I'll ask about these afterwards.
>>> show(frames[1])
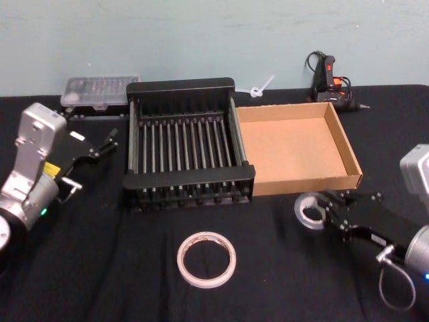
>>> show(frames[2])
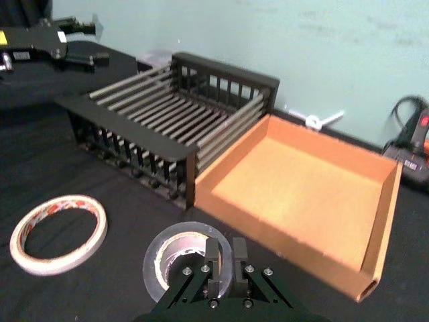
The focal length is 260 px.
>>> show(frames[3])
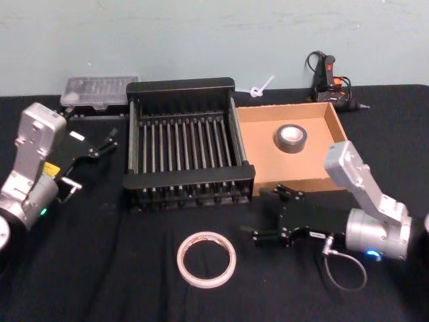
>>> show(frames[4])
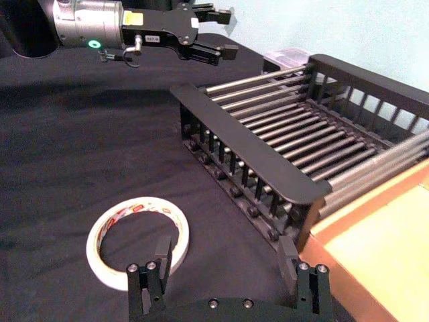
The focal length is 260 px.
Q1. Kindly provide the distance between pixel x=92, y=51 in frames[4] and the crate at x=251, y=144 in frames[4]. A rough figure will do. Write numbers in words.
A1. Sixty-five centimetres

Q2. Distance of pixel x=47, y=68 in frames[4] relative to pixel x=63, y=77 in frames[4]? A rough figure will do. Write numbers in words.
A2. Eight centimetres

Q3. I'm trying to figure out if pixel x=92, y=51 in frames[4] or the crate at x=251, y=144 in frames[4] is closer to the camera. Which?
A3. The crate at x=251, y=144 in frames[4]

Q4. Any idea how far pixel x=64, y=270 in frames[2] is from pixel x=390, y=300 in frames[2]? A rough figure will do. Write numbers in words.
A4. Thirty-one centimetres

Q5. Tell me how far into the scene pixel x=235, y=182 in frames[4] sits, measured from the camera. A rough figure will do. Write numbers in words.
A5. Twenty-nine centimetres

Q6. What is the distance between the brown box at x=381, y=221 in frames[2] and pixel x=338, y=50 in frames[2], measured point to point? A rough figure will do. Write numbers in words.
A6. Twenty-eight centimetres

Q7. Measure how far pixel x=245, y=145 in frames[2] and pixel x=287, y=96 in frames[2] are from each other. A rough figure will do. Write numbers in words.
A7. Nineteen centimetres

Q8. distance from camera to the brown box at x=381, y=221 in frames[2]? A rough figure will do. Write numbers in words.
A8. Twenty-nine centimetres

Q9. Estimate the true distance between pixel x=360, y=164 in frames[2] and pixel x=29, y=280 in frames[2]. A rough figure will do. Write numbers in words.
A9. Forty-two centimetres

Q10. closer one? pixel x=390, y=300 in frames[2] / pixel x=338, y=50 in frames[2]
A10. Pixel x=390, y=300 in frames[2]

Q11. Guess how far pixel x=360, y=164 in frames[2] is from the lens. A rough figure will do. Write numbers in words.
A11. Thirty-eight centimetres

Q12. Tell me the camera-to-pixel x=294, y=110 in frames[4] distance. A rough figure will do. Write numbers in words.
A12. Forty-three centimetres

